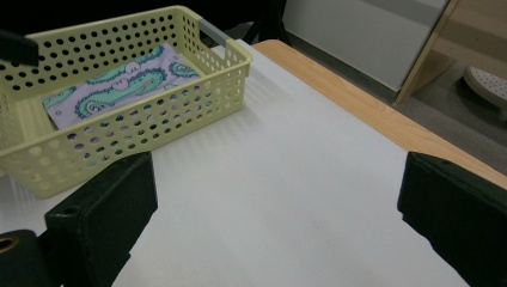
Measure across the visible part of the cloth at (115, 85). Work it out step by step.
Actual span ≈ 18.6 cm
Opposite edges: (47, 111), (182, 60)
Span in the image = √((182 − 47)² + (111 − 60)²) = 144 px
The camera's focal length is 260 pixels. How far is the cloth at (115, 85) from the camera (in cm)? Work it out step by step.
Depth = focal length × actual span ÷ span in the image = 260 × 18.6 ÷ 144 = 33.6 cm
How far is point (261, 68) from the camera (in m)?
0.460
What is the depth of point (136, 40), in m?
0.418
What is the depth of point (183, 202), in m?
0.279
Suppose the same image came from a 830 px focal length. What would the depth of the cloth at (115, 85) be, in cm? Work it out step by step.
Depth = focal length × actual span ÷ span in the image = 830 × 18.6 ÷ 144 = 107.2 cm
